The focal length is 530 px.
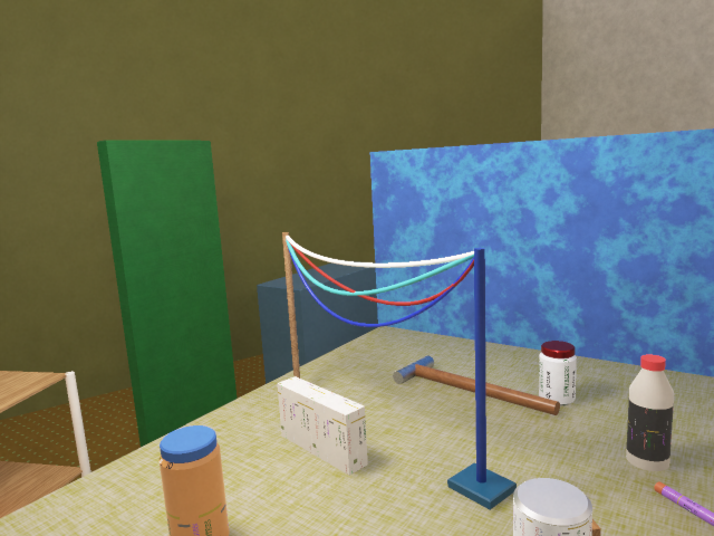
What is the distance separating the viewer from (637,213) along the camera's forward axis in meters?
1.062

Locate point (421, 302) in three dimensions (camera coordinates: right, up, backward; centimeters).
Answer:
(9.1, -4.8, -75.1)

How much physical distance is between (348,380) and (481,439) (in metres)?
0.453

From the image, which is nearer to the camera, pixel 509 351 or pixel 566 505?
pixel 566 505

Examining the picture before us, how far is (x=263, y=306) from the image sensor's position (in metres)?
2.776

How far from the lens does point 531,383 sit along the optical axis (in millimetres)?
1054

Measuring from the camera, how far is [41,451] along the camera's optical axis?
2416 millimetres

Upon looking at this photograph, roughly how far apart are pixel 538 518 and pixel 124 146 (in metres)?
1.592

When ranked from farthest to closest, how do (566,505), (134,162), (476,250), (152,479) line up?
1. (134,162)
2. (152,479)
3. (476,250)
4. (566,505)

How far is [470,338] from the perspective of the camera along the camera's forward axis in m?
1.330

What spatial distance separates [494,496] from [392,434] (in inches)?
9.13

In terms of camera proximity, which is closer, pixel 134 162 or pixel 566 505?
pixel 566 505

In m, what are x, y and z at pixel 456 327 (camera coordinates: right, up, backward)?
(0.253, -0.151, -1.346)

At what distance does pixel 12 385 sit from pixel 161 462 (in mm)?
822

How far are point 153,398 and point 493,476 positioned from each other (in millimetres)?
1402

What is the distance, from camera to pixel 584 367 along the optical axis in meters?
1.116

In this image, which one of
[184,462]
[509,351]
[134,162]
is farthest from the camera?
[134,162]

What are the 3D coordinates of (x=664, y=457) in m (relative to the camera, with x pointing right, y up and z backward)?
(0.430, -0.264, -0.744)

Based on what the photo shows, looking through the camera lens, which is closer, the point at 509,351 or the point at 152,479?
the point at 152,479

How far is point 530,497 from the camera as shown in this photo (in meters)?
0.530

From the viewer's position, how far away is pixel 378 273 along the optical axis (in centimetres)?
145.4

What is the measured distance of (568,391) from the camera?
94.4cm

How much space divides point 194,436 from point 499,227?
33.43 inches
